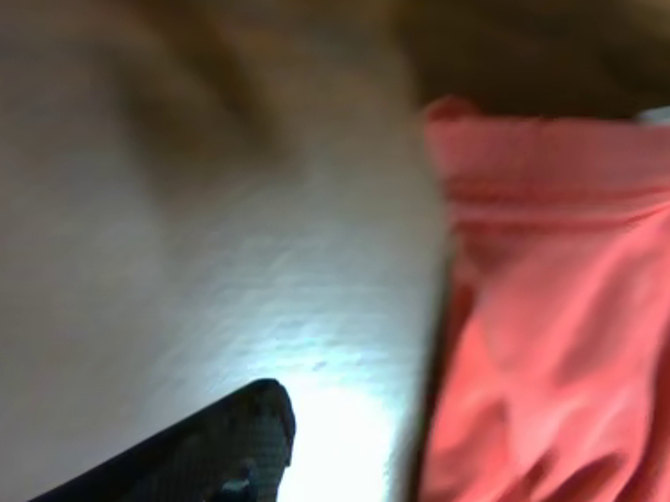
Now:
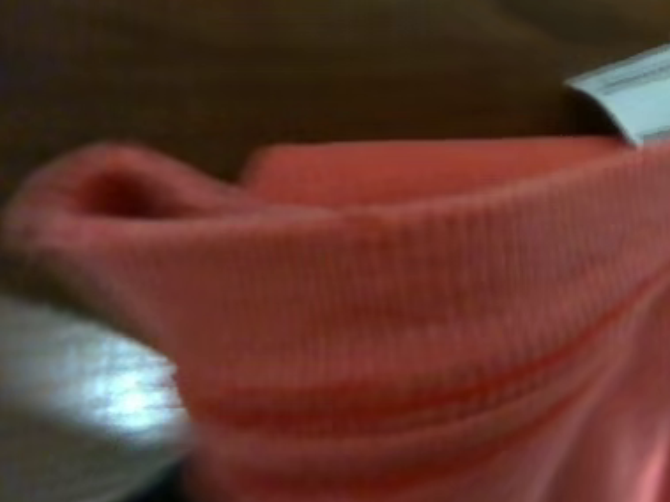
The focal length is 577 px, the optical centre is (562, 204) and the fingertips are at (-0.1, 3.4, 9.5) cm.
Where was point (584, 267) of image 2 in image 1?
[631, 171]
